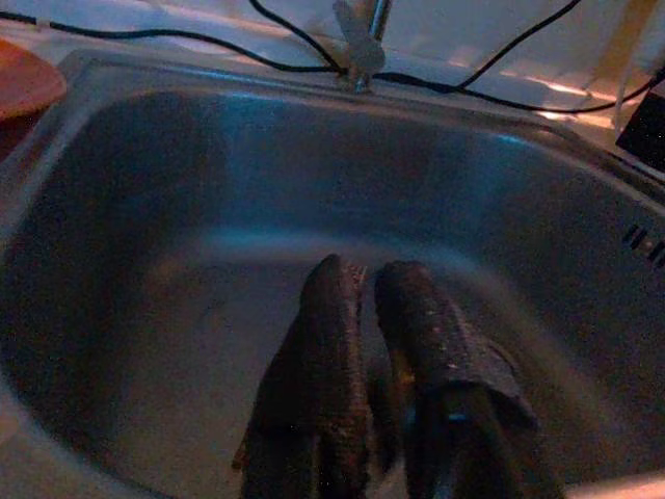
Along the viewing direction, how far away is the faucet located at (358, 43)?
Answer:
Around 38.9 centimetres.
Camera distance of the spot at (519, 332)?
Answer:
Around 45.4 centimetres.
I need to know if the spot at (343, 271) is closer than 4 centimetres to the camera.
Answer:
No.
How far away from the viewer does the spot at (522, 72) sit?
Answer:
Around 52.6 centimetres.
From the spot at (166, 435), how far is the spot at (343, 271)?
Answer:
Around 26.5 centimetres.
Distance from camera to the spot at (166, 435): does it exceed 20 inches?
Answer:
No.
